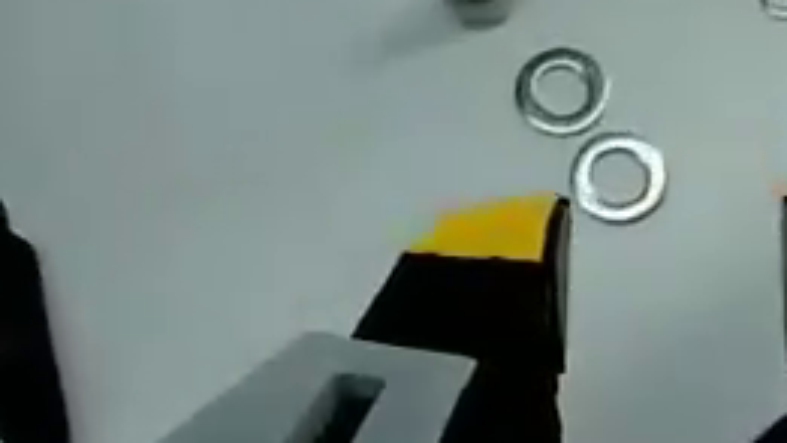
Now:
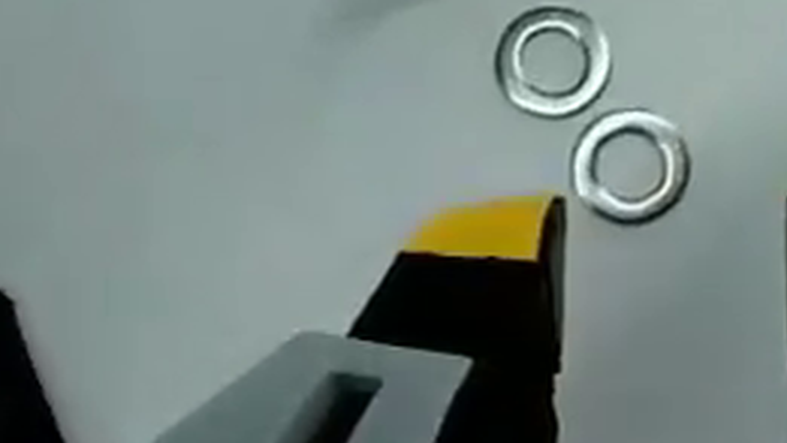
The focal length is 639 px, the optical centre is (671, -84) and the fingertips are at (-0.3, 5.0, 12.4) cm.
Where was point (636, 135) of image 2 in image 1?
[624, 154]
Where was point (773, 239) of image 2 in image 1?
[767, 240]
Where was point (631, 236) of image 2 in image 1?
[619, 235]
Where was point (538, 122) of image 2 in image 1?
[547, 138]
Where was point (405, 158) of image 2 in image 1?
[433, 160]
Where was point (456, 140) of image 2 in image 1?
[474, 153]
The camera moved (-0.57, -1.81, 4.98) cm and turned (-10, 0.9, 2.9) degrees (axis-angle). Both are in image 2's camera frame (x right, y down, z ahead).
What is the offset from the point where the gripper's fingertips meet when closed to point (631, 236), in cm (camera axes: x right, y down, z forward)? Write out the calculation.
Same point in image 1: (619, 235)
Lens distortion: noticeable, but triangulation still works here
With the camera's turn undone = (619, 235) rotated by (10, -0.9, -2.9) degrees = (625, 108)
Parallax in y = 108 − 236 = -128 px
Pixels from centre = 108 − (-84) = 192 px
Depth = (focal length × move down − pixels from centre × move ahead) ÷ parallax = (639 × (-1.81) − 192 × 4.98) ÷ (-128) = (-1156.59 − 956.16) ÷ (-128) = -2112.75 ÷ (-128) = 16.5 cm
Right of the camera ≈ -1.1 cm
Down from the camera ≈ 9.1 cm
From the fingertips = (right, down, depth) − fingertips = (-1.1, 9.1, 16.5) − (-0.3, 5.0, 12.4) = (-0.8, 4.1, 4.1) cm
Between the fingers? no
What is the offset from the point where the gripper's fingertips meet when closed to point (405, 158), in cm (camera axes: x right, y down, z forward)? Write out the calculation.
Same point in image 1: (433, 160)
Lens distortion: noticeable, but triangulation still works here
With the camera's turn undone = (433, 160) rotated by (10, -0.9, -2.9) degrees = (443, 51)
Parallax in y = 51 − 158 = -107 px
Pixels from centre = 51 − (-84) = 135 px
Depth = (focal length × move down − pixels from centre × move ahead) ÷ parallax = (639 × (-1.81) − 135 × 4.98) ÷ (-107) = (-1156.59 − 672.3) ÷ (-107) = -1828.89 ÷ (-107) = 17.1 cm
Right of the camera ≈ -8.0 cm
Down from the camera ≈ 7.3 cm
From the fingertips = (right, down, depth) − fingertips = (-8.0, 7.3, 17.1) − (-0.3, 5.0, 12.4) = (-7.7, 2.3, 4.7) cm
Between the fingers? no
